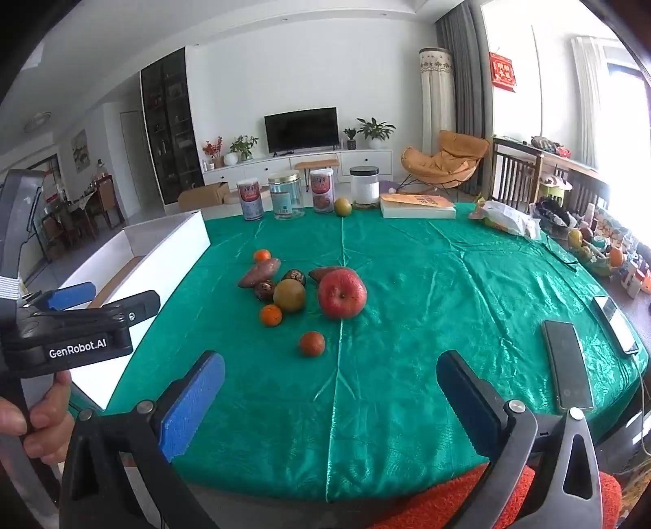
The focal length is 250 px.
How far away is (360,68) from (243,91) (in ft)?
4.610

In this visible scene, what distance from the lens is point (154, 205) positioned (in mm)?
2927

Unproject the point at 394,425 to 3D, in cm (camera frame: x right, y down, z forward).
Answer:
(6.8, 15.1, 22.2)

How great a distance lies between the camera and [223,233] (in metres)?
0.600

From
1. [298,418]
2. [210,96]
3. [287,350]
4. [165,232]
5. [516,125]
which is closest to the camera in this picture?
[298,418]

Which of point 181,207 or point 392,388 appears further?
point 181,207

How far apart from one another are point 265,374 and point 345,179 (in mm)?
2689

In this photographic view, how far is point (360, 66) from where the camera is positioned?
2.092 m

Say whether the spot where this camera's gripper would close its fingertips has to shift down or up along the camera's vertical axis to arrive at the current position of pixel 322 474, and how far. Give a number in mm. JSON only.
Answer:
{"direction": "down", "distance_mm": 150}

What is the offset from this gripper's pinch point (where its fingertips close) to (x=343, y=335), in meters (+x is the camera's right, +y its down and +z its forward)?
(0.018, 0.037, 0.197)

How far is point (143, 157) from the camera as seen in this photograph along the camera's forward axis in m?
3.215

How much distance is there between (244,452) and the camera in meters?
0.204

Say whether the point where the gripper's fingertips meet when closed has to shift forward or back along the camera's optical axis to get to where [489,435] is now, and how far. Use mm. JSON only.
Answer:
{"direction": "back", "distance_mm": 73}

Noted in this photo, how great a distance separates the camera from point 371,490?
169mm

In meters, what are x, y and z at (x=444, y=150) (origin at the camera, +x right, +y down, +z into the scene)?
(1.102, -1.230, 1.993)

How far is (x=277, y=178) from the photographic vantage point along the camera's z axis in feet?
2.021

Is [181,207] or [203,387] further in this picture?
[181,207]

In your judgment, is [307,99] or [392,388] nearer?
[392,388]

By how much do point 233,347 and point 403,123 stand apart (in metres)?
3.096

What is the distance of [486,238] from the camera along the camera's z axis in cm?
50.1

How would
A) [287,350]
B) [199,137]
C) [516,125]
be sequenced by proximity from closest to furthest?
[287,350] → [516,125] → [199,137]

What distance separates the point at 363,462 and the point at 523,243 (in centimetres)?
59.5

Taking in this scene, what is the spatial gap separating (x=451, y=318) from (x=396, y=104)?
300.1cm

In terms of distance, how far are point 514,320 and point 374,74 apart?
306.3 centimetres

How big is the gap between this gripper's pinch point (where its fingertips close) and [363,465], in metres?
0.159

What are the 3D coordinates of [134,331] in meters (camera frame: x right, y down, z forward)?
(-0.321, 0.086, 0.317)

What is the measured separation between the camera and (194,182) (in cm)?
283.7
